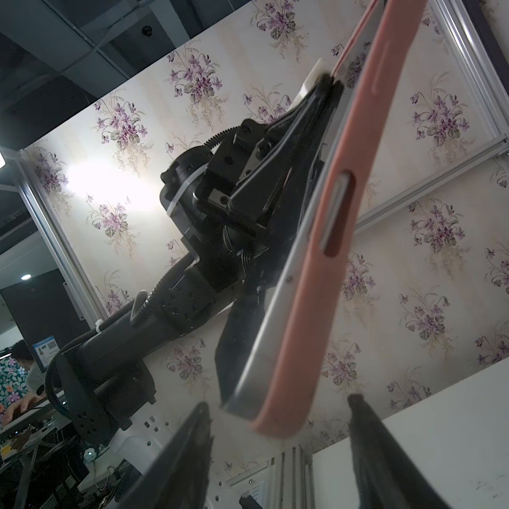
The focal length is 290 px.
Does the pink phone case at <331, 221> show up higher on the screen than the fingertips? Yes.
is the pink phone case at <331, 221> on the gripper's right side Yes.
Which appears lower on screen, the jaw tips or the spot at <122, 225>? The jaw tips.
